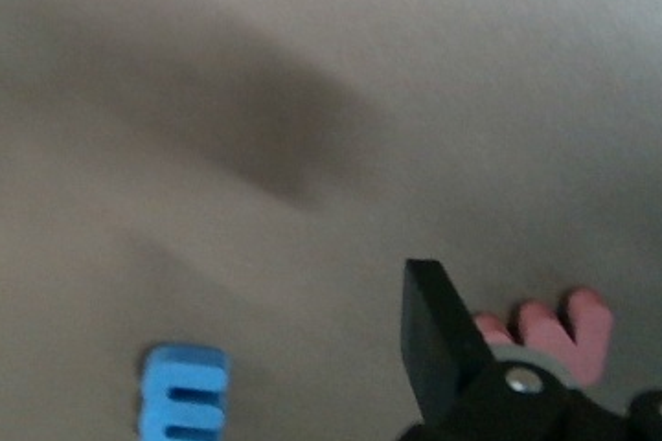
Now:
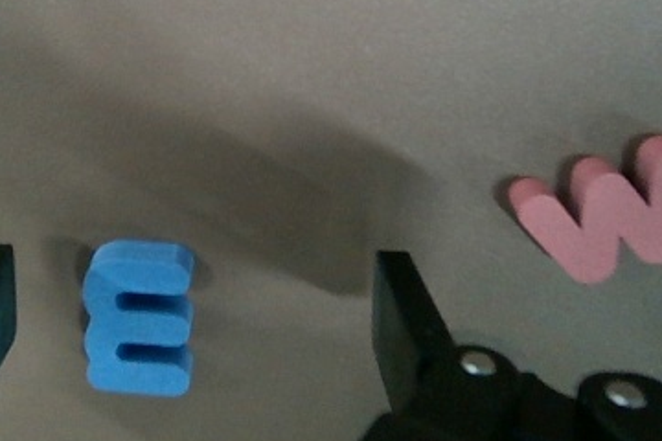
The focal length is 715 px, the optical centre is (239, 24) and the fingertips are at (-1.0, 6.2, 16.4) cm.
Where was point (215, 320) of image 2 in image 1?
[247, 412]
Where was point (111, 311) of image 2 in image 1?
[163, 400]
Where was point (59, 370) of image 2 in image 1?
out of view
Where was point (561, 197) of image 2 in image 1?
[512, 332]
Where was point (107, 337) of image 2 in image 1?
[158, 419]
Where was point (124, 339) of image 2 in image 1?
[171, 421]
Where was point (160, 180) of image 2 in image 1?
[194, 295]
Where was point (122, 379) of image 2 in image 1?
out of view
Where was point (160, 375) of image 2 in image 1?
out of view
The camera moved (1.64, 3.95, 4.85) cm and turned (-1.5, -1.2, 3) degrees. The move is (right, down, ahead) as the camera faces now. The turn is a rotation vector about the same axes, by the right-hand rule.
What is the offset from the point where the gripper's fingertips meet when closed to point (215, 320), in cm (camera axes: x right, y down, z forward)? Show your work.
In image 1: (247, 412)
Lens distortion: small
With the camera's turn undone = (247, 412) rotated by (1.5, 1.2, -3) degrees = (281, 387)
Shift in y = 387 - 320 = 67 px
Pixels from centre = 387 - 24 = 363 px
Depth = (focal length * move down - pixels from centre * move ahead) / shift = (715 * 3.95 - 363 * 4.85) / 67 = (2824.25 - 1760.55) / 67 = 1063.7 / 67 = 15.9 cm
Right of the camera = (x - centre x) * depth / focal length = (215 - 239) * 15.9 / 715 = -0.5 cm
Down from the camera = (y - centre y) * depth / focal length = (320 - 24) * 15.9 / 715 = 6.6 cm
From the fingertips = (right, down, depth) - fingertips = (-0.5, 6.6, 15.9) - (-1.0, 6.2, 16.4) = (0.5, 0.4, -0.5) cm
Between the fingers? yes
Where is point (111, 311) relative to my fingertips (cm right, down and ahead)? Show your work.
In image 1: (163, 400)
Lens distortion: small
With the camera's turn undone = (163, 400) rotated by (1.5, 1.2, -3) degrees = (198, 379)
Shift in x = 198 - 111 = 87 px
Pixels from centre = 198 - 239 = -41 px
Depth = (focal length * move right - pixels from centre * move ahead) / shift = (715 * 1.64 - (-41) * 4.85) / 87 = (1172.6 - (-198.85)) / 87 = 1371.45 / 87 = 15.8 cm
Right of the camera = (x - centre x) * depth / focal length = (111 - 239) * 15.8 / 715 = -2.8 cm
Down from the camera = (y - centre y) * depth / focal length = (311 - 24) * 15.8 / 715 = 6.3 cm
From the fingertips = (right, down, depth) - fingertips = (-2.8, 6.3, 15.8) - (-1.0, 6.2, 16.4) = (-1.8, 0.1, -0.6) cm
Between the fingers? yes
